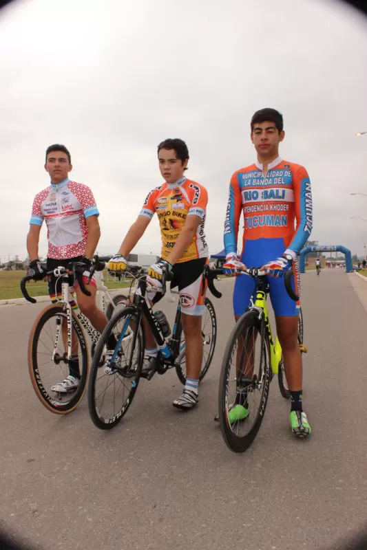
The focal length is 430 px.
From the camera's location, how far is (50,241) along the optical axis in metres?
3.98

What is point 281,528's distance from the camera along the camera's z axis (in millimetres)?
1954

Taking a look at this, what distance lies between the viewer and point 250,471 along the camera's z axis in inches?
99.0

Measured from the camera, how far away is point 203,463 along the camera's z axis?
2.62 metres

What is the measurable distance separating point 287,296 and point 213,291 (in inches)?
25.7

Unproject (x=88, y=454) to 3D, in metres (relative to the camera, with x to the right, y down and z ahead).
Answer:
(-0.60, 1.15, 2.72)

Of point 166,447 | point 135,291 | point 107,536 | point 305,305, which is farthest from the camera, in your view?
point 305,305

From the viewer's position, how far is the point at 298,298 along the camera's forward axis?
2.94 metres

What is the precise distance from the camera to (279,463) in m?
2.60

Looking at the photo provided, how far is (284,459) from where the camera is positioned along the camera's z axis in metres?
2.65

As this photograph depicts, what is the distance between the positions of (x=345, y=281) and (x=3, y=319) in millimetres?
25272

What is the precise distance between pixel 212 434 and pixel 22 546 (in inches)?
60.1

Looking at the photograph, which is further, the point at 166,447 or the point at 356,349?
the point at 356,349

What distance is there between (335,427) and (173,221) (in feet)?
6.73

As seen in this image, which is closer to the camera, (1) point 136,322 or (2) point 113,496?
(2) point 113,496

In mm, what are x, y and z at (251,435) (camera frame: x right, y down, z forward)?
(453, 1068, 2842)

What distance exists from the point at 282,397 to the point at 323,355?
205 cm

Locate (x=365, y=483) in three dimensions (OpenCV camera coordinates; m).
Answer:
(1.00, 1.14, 2.34)

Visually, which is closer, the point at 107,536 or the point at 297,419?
the point at 107,536

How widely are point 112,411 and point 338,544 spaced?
1.90 meters

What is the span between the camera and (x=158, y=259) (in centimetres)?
338

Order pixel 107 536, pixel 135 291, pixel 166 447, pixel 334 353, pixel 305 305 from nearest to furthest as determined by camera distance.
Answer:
pixel 107 536 → pixel 166 447 → pixel 135 291 → pixel 334 353 → pixel 305 305

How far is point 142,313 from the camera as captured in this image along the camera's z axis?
11.1 ft
